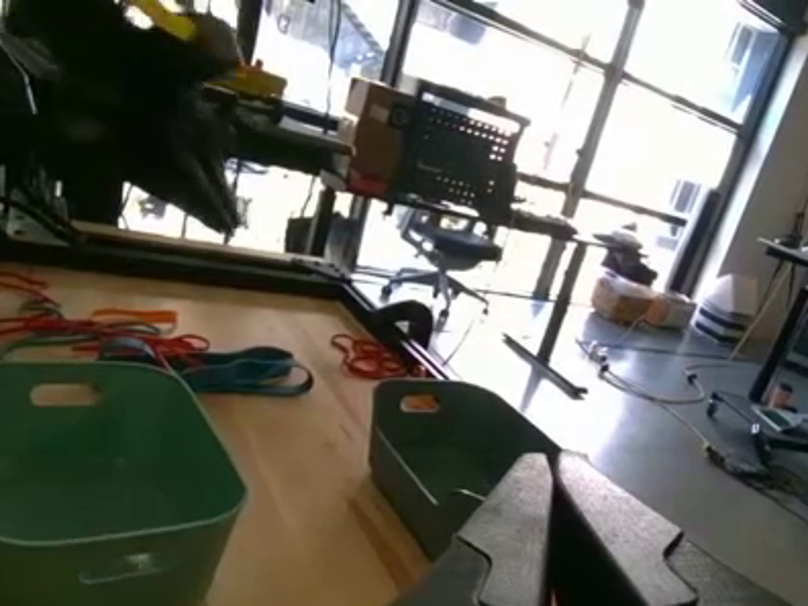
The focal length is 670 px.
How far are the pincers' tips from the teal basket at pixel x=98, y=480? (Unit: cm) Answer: 34.1 cm.
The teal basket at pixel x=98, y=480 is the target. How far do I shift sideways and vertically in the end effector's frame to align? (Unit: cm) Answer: Left by 22.7 cm, down by 12.8 cm.
